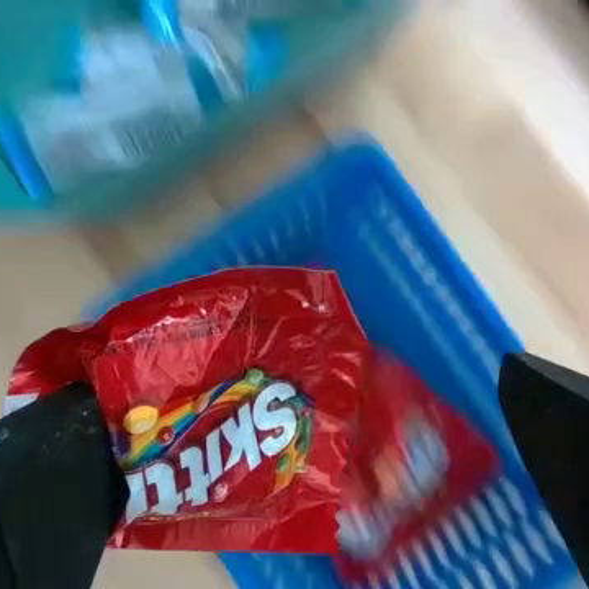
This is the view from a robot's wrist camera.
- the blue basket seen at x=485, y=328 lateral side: right
